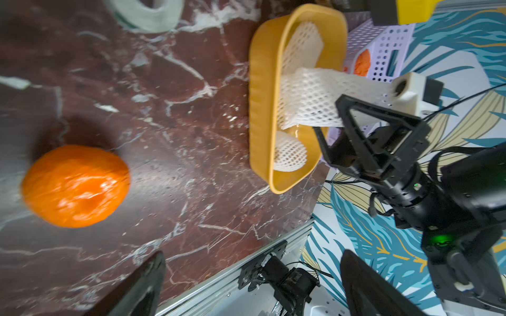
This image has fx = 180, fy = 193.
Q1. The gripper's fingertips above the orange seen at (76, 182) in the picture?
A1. no

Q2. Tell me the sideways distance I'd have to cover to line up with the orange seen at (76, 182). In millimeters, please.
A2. 129 millimeters to the left

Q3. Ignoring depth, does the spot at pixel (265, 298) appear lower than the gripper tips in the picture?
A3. yes

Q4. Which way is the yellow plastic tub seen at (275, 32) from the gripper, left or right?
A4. right

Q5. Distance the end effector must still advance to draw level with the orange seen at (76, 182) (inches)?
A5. 1.8 inches

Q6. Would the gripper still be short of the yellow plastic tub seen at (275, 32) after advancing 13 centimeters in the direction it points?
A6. yes

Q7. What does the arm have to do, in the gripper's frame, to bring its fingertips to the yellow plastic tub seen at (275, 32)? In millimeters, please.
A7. 25 millimeters to the right; 116 millimeters up; 170 millimeters forward

